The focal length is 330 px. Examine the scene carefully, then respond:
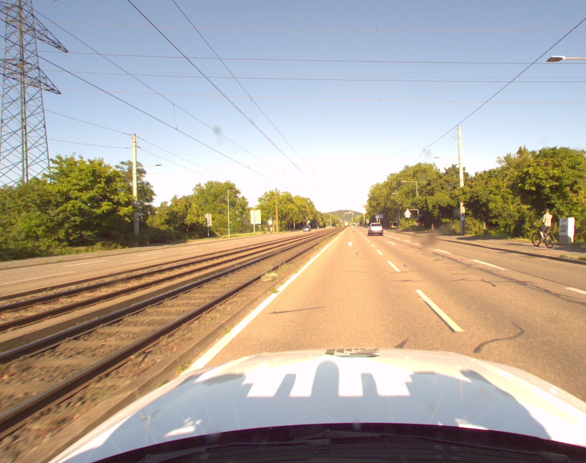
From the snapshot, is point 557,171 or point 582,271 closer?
point 582,271

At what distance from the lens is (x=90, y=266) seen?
1824cm

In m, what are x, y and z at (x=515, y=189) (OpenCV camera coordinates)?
(13.76, -2.51, 18.17)

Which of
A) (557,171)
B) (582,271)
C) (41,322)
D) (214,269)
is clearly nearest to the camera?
(41,322)

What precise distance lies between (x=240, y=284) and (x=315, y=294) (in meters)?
3.17

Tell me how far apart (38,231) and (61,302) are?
21.5 metres

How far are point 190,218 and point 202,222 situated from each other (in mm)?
2423

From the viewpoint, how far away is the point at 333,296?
697 cm

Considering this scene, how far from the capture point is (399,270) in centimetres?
1031

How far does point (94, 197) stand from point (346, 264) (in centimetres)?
2505

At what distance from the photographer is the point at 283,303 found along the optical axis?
6626 mm

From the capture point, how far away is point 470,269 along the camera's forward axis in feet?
32.1

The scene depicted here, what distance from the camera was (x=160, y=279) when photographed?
40.3 ft

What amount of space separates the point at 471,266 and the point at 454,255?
3.90 metres

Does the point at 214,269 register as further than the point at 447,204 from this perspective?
No

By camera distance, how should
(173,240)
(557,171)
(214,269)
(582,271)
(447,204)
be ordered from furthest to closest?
(173,240)
(447,204)
(557,171)
(214,269)
(582,271)

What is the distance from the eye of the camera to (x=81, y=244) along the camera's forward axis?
101 ft

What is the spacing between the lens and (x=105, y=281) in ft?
39.3

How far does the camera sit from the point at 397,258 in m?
13.8

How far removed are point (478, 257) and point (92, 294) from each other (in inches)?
534

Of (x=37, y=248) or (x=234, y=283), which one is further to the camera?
(x=37, y=248)

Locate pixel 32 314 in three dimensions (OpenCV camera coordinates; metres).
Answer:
(-5.35, 1.71, 8.05)

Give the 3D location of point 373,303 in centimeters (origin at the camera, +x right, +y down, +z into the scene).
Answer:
(162, 138, 626)
